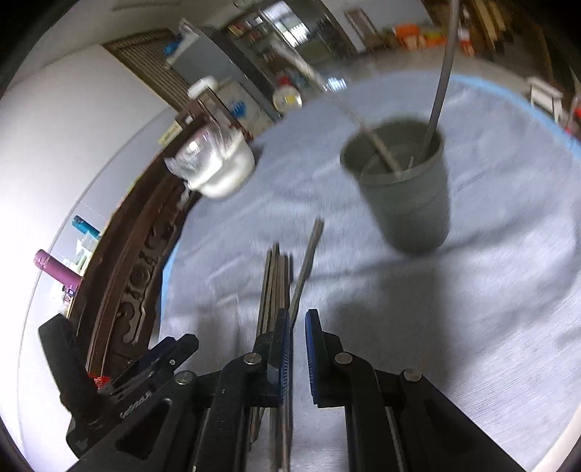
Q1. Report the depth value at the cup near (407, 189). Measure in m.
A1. Roughly 0.120 m.

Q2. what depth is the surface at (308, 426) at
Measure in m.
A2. 0.155 m or so.

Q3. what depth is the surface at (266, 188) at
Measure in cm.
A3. Somewhere near 40.2 cm.

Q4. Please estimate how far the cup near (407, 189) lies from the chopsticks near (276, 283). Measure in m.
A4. roughly 0.180 m

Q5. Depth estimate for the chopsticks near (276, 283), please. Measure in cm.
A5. Roughly 25.8 cm.

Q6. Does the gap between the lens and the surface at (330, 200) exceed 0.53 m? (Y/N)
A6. N

